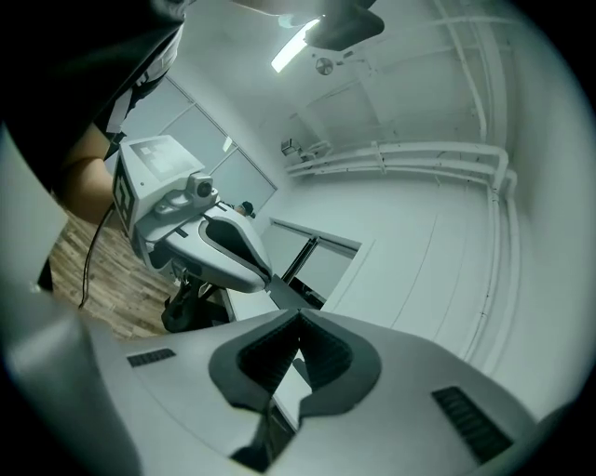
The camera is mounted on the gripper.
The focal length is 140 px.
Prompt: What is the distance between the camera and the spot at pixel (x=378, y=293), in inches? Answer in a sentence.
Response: The distance from the camera to the spot at pixel (x=378, y=293) is 38.7 in.

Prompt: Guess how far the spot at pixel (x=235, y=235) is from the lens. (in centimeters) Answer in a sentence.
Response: The spot at pixel (x=235, y=235) lies at roughly 15.5 cm from the camera.

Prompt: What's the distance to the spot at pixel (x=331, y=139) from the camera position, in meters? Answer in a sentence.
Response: The spot at pixel (x=331, y=139) appears at a camera distance of 2.317 m.

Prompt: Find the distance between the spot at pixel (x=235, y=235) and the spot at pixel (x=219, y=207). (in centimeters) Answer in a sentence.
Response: The distance of the spot at pixel (x=235, y=235) from the spot at pixel (x=219, y=207) is about 4.1 cm.

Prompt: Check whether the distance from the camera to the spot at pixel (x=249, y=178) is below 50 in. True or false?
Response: false

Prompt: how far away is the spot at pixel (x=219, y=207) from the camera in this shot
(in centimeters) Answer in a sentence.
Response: The spot at pixel (x=219, y=207) has a depth from the camera of 15.6 cm.

